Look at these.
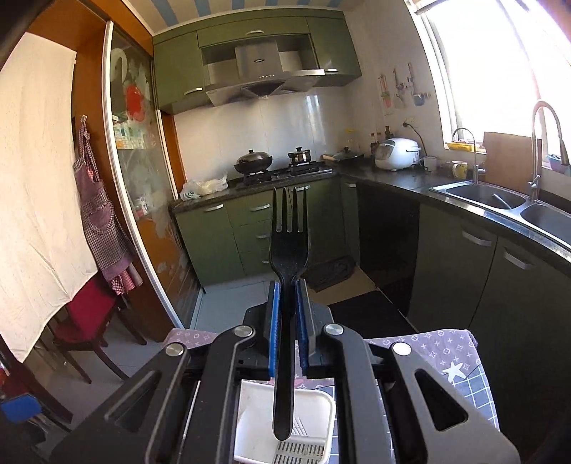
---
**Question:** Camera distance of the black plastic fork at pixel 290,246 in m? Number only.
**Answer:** 0.13

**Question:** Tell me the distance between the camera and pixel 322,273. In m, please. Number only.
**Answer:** 1.75

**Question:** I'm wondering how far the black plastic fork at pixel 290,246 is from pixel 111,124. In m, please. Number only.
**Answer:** 1.18

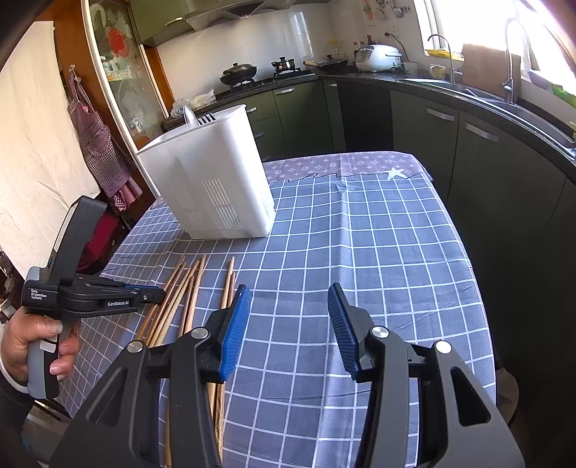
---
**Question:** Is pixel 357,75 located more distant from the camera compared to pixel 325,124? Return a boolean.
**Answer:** False

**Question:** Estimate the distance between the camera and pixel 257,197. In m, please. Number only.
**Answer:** 0.25

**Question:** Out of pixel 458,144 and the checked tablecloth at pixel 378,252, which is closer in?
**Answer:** checked tablecloth at pixel 378,252

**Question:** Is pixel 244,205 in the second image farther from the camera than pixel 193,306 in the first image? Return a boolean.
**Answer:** False

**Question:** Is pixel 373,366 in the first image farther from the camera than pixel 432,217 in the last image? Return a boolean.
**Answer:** False

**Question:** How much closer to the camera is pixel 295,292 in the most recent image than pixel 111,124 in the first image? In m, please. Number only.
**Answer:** 0.51

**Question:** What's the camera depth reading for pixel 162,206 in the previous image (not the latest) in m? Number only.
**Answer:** 1.37

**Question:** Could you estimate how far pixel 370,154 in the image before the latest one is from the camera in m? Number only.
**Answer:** 1.70

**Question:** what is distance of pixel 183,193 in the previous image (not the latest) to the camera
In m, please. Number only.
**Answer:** 1.65

